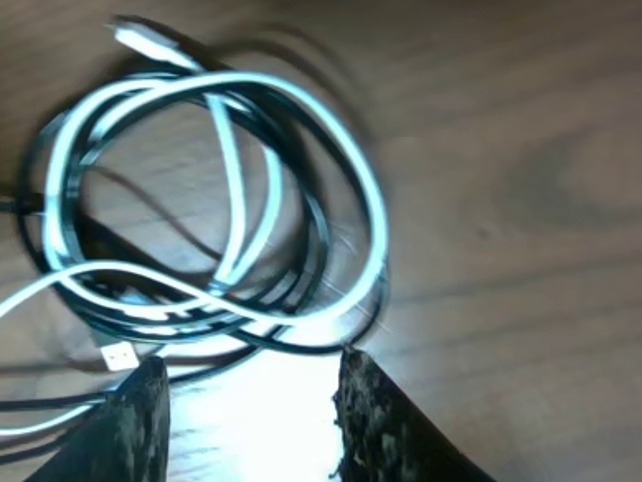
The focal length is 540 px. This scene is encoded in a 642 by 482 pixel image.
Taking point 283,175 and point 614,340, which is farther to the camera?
point 614,340

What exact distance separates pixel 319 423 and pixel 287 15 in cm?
16.8

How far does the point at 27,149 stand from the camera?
7.66 inches

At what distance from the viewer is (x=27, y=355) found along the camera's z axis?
0.717ft

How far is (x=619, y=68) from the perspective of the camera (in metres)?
0.208

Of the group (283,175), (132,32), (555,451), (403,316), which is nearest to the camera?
(132,32)

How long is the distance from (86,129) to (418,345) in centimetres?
15.9

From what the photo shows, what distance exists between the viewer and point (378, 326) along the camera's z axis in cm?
22.8

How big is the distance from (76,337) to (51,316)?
1.4 centimetres

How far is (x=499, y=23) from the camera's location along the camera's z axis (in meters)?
0.200

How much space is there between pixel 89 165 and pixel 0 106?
0.041 m

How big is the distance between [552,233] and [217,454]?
169 millimetres

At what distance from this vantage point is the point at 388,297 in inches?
8.87

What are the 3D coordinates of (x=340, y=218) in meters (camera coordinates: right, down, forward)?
(0.007, -0.009, 0.214)

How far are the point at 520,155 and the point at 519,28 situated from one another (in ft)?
0.151

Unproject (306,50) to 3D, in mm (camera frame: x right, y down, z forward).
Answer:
(-6, -70, 195)

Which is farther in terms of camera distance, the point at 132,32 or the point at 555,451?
the point at 555,451

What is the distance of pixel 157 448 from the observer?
0.082 meters

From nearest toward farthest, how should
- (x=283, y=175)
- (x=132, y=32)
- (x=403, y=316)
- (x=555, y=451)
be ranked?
(x=132, y=32) → (x=283, y=175) → (x=403, y=316) → (x=555, y=451)

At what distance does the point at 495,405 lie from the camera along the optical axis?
24.3 cm

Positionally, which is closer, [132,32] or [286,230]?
[132,32]

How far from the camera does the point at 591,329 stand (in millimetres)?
237

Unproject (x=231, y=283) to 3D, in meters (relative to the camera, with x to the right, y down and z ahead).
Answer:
(-0.037, 0.017, 0.218)
